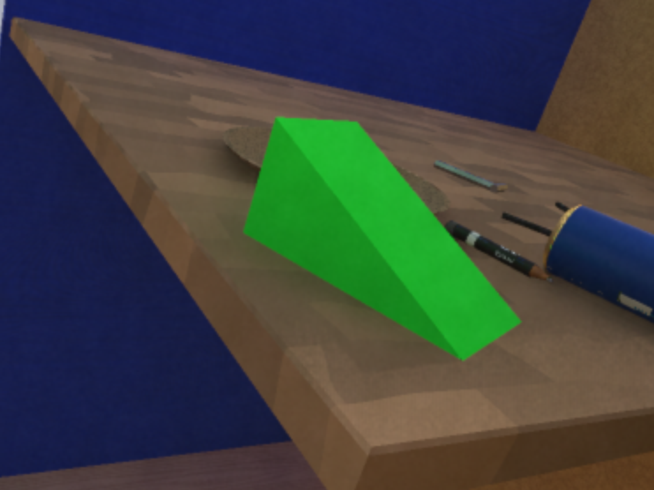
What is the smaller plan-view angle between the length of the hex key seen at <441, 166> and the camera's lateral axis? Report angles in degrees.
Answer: 36°
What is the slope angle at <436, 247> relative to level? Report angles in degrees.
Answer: 26°
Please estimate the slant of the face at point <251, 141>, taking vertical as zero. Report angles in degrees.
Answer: 65°
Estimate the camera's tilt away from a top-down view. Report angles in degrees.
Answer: 71°
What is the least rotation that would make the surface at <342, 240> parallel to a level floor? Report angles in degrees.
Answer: 90°
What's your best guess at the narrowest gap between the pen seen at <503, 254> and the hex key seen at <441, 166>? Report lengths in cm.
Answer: 22 centimeters
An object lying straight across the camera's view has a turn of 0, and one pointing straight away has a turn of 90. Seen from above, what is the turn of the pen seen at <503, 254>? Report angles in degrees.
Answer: 45°
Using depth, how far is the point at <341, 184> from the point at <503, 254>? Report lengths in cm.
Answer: 17 centimeters
